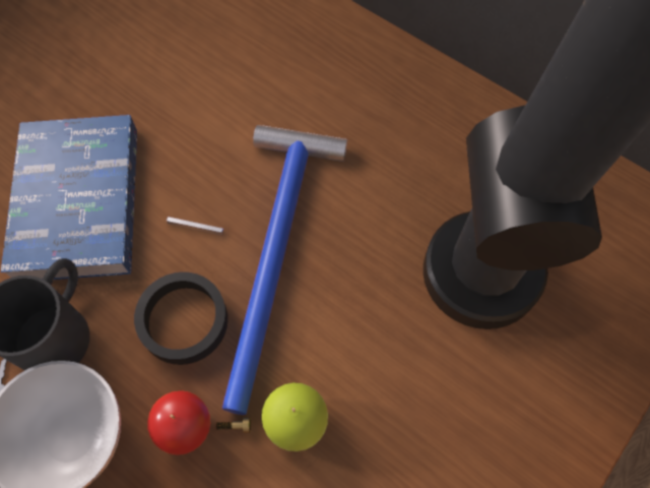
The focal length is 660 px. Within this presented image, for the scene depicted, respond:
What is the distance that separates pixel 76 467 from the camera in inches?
25.47

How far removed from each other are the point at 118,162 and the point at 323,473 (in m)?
0.414

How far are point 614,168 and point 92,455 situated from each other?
26.14 inches

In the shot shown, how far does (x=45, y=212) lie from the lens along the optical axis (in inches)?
28.86

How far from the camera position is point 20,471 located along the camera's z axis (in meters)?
0.629

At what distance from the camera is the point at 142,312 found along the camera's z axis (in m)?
0.694

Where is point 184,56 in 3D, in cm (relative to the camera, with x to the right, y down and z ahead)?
(-18.5, -24.6, 86.5)

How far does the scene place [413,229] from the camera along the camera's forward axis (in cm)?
76.1

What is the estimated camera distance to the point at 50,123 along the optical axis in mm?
783

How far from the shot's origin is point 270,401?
631 millimetres

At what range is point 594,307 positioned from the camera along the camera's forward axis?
0.723 m

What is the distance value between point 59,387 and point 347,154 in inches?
16.37

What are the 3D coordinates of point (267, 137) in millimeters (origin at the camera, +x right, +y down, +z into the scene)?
(-68, -126, 784)

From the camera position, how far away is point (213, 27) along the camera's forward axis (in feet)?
2.902

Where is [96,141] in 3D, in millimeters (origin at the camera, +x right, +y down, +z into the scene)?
(-269, -120, 772)
